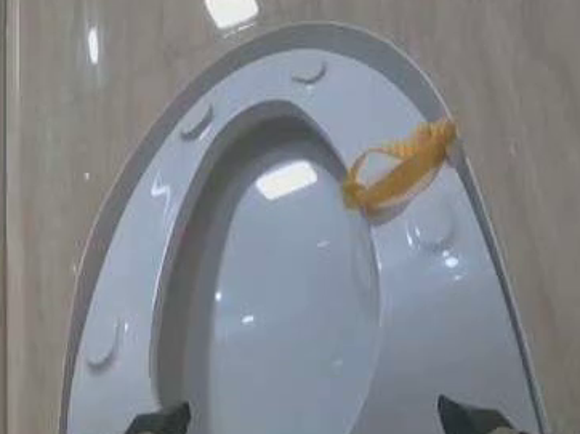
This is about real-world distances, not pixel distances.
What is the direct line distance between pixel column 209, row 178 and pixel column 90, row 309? 14.8 centimeters.
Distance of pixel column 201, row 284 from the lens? 50.6 centimeters.
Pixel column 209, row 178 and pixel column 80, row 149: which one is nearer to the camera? Pixel column 209, row 178.
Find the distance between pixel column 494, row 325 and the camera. 34.8 centimeters.
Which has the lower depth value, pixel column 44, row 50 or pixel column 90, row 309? Pixel column 90, row 309.
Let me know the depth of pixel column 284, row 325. 47.5 centimeters.
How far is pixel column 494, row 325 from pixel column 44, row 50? 102.5 centimeters.
